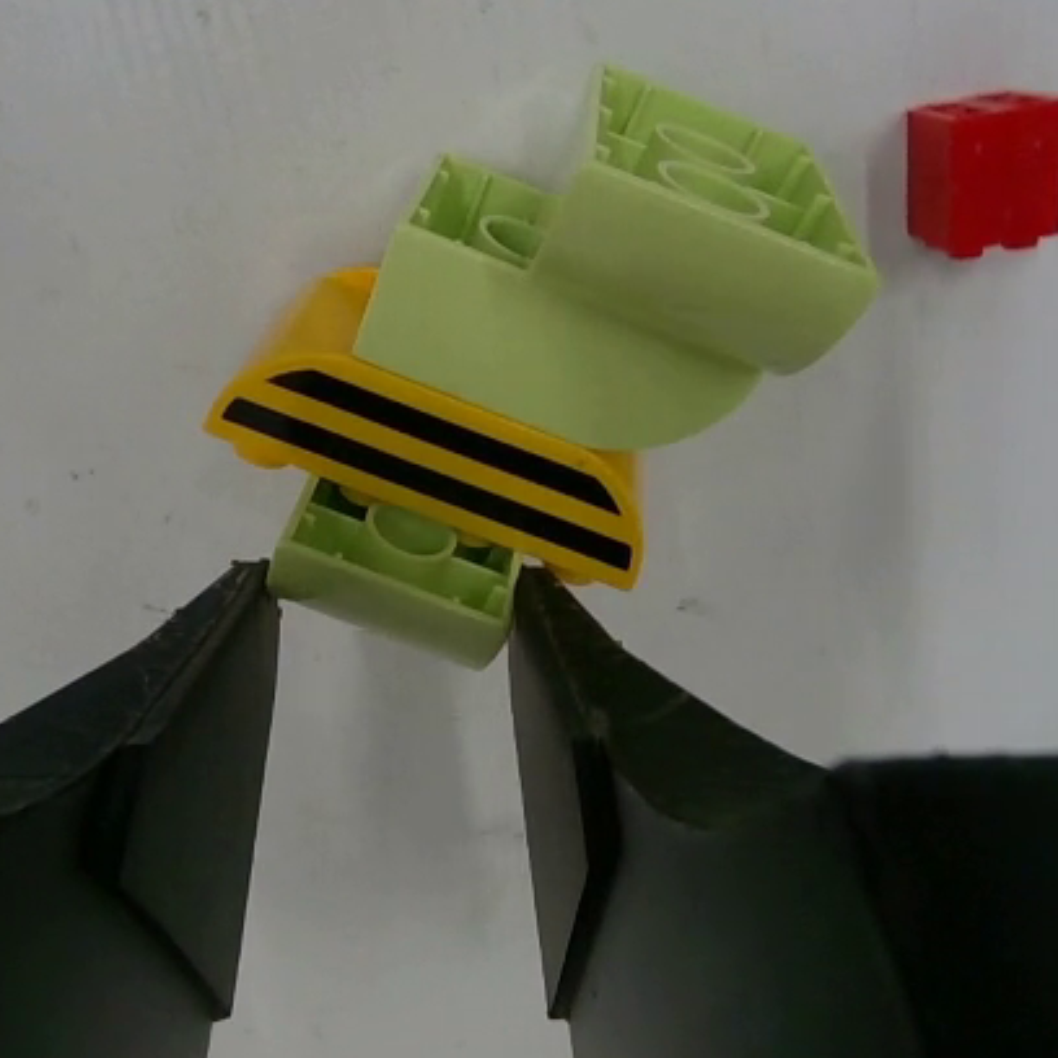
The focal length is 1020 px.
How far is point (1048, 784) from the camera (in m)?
0.033
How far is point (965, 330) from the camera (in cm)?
16.7
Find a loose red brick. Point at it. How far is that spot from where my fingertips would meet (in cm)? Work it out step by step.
Where the fingertips would meet: at (387, 589), depth ≈ 14.9 cm
Loose red brick: at (989, 169), depth ≈ 14.3 cm
Forward = object depth - fingertip depth = 14.3 - 14.9 = -0.6 cm
Right of the fingertips ≈ 8.6 cm
Down from the fingertips ≈ -6.0 cm
Distance = sqrt(forward^2 + right^2 + down^2) = sqrt((-0.6)^2 + 8.6^2 + (-6.0)^2) = 10.5 cm
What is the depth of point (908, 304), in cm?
16.6
